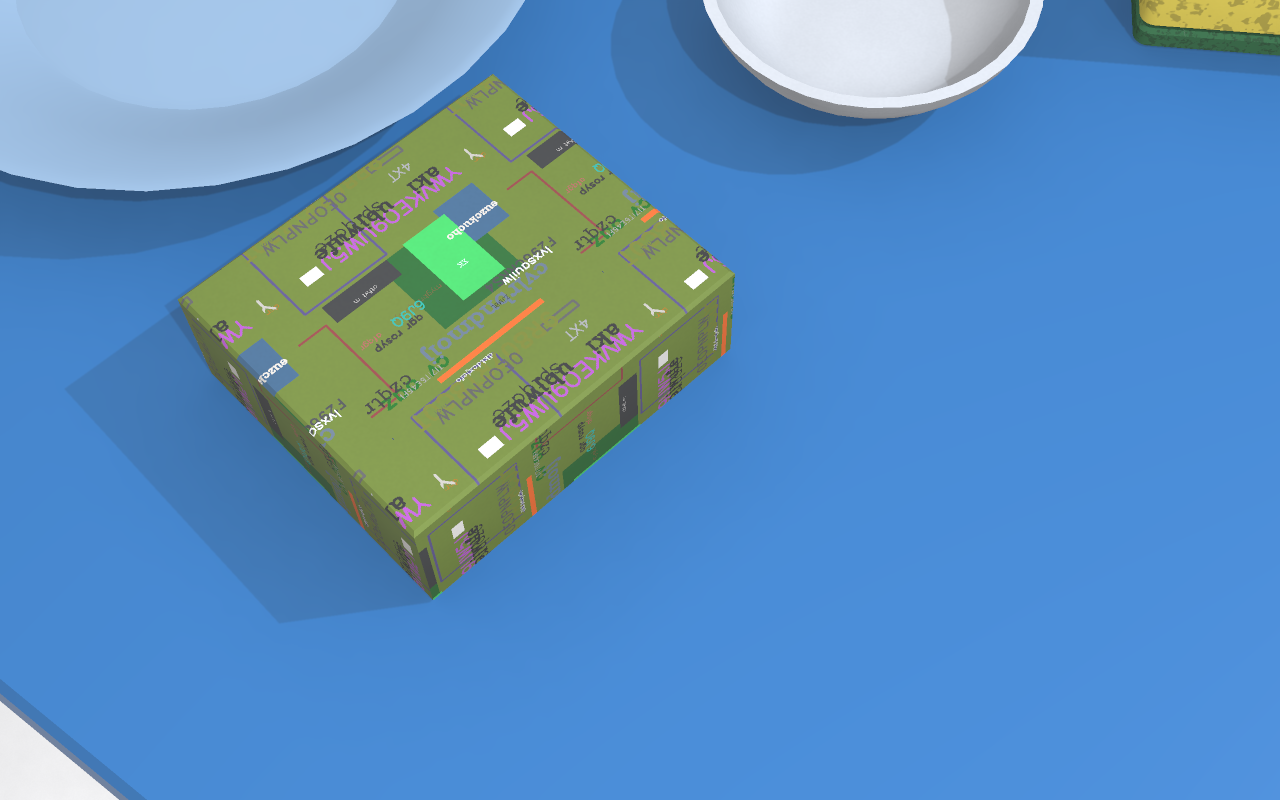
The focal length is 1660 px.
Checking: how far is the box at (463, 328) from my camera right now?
I'd estimate 330 millimetres.
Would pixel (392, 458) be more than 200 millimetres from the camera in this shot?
Yes.
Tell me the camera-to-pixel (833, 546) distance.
Roughly 338 millimetres from the viewpoint.
